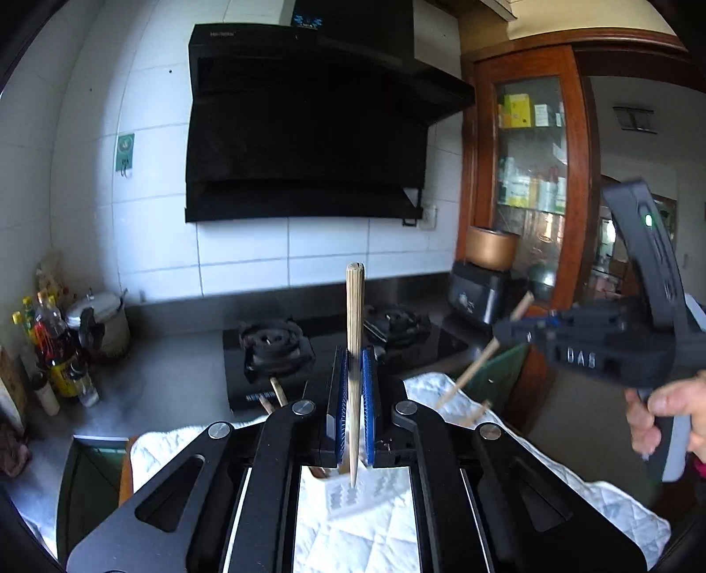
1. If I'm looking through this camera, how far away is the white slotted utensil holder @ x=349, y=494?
around 10.7 inches
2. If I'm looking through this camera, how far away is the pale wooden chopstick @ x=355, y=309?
around 4.4 inches
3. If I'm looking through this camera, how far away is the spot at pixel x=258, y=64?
around 20.5 inches
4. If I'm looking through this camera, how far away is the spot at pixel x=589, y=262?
around 32.7 inches
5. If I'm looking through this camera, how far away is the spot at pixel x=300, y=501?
around 12.4 inches
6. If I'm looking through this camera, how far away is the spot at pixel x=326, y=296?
around 42.0 inches
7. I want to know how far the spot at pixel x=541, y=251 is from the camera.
around 38.8 inches
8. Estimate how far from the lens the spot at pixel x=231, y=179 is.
around 28.6 inches
